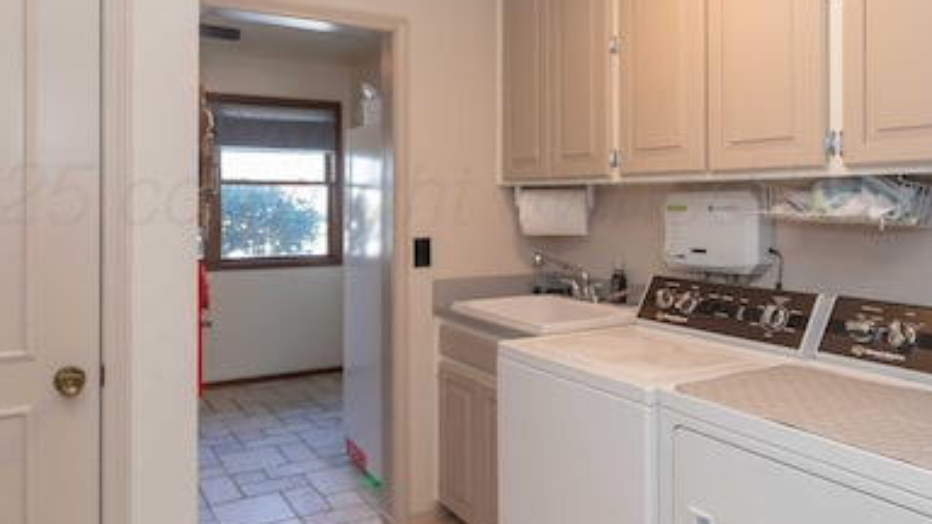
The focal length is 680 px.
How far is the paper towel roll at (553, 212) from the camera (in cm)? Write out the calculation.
Edge pixels: (515, 207), (591, 206)
Real size ≈ 34.3 cm
Size in pixels = sqrt((591 - 515)^2 + (207 - 206)^2) = 76 px
Depth = focal length * real size / size in pixels = 680 * 34.3 / 76 = 306.9 cm
